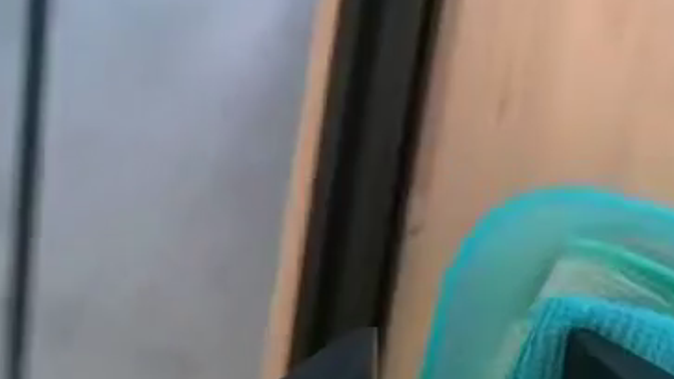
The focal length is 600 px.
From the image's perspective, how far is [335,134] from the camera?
16.3cm

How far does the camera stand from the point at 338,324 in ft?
0.52

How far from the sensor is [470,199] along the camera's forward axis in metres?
0.16

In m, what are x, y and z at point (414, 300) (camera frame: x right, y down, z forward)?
(0.022, 0.030, 0.162)

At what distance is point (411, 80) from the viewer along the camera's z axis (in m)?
0.16

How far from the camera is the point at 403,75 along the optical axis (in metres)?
0.16

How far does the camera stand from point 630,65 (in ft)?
0.46

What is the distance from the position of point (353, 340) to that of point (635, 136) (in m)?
0.09

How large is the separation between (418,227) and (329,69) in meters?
0.05

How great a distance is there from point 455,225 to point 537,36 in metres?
0.05

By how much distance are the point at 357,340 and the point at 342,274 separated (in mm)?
65

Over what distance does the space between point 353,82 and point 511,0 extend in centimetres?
4.5

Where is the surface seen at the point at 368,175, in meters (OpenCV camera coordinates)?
(0.009, -0.003, 0.161)

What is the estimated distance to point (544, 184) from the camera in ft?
0.48

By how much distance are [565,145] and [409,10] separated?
0.05m

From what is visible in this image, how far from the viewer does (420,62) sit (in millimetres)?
164

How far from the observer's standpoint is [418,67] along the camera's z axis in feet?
0.54

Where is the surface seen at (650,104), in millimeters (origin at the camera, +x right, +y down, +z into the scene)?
(75, -20, 136)
